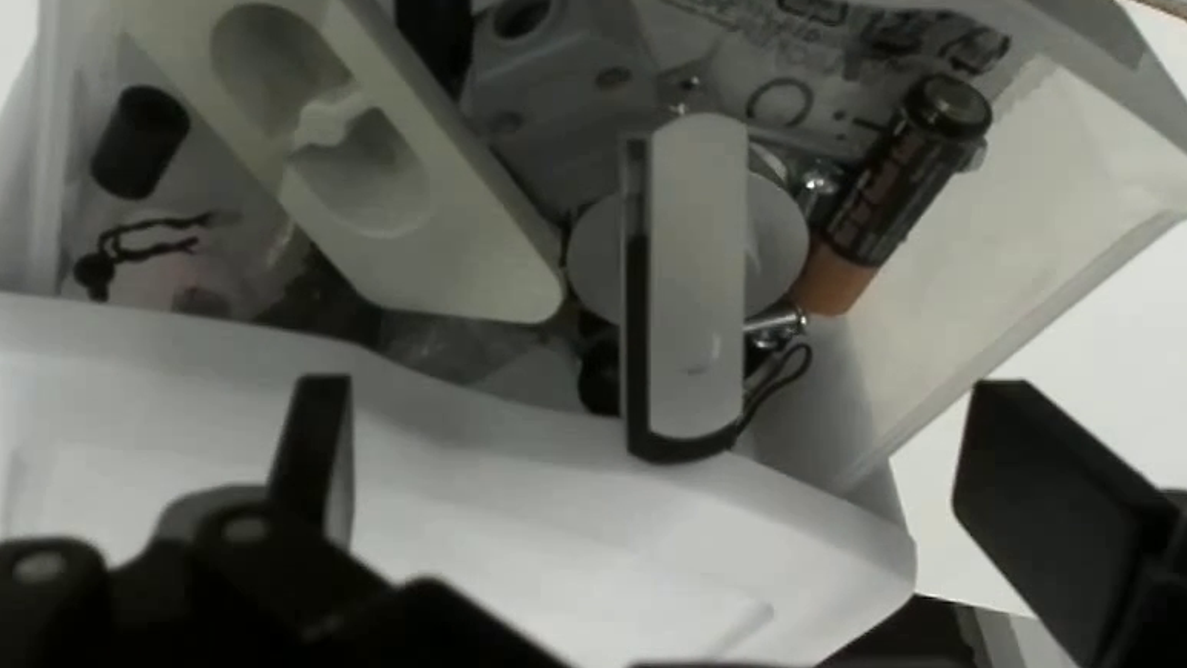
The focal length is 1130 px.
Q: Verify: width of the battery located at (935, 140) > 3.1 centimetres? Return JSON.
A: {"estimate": false}
